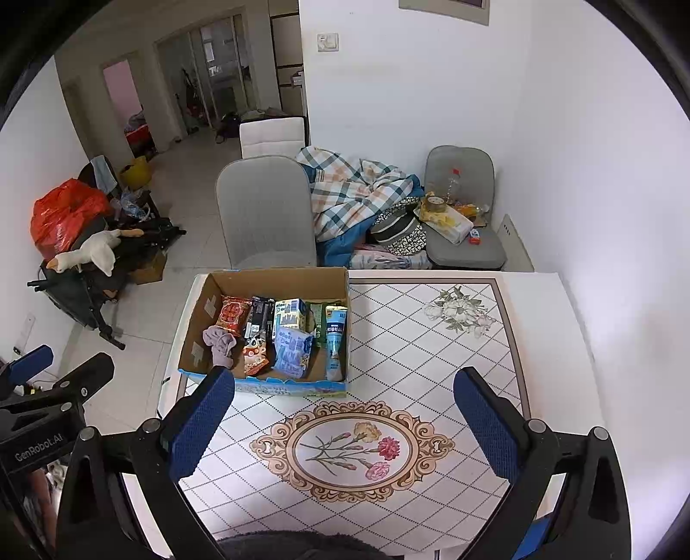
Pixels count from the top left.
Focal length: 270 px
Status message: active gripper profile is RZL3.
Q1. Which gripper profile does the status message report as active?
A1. RZL3

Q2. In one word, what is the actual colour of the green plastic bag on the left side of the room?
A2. Red

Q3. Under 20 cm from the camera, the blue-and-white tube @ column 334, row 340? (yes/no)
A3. No.

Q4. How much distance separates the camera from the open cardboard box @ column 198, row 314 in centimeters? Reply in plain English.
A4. 52.7 cm from the camera.

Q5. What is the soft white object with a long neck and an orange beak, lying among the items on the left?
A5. A plush goose

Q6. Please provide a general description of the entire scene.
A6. The photo shows a room with a patterned table in front of two robotic gripper arms, and an open cardboard box of packets and other small items rests on the table. Grey chairs stand behind it, with fabrics and assorted belongings piled on and around them. A tiled floor leads to doorways in the background, and more belongings are gathered along the left wall.

